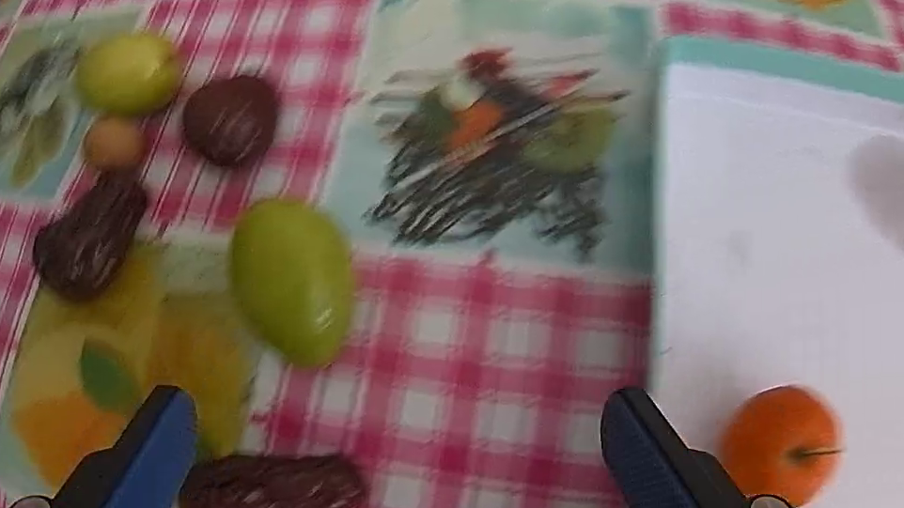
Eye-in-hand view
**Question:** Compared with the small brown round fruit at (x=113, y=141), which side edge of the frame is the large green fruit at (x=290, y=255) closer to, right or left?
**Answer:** Right.

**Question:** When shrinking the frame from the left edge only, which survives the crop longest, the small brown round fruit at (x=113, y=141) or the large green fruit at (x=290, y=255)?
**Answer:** The large green fruit.

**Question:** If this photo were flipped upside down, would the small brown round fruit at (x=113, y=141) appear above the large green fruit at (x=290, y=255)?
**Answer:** No.

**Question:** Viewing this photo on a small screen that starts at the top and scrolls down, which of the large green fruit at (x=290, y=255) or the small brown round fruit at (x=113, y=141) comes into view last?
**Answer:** The large green fruit.

